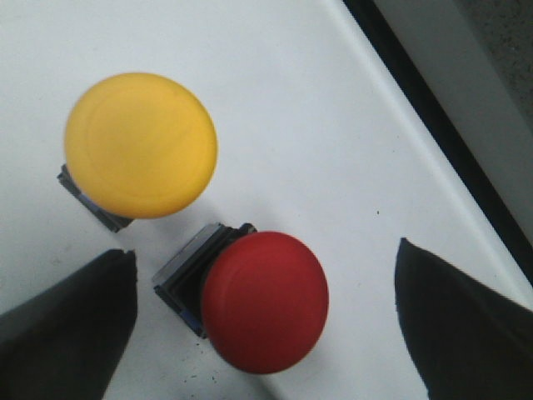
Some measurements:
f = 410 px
the yellow button at [141, 137], width 0.037 meters
i need the depth for the yellow button at [141, 137] 0.105 meters
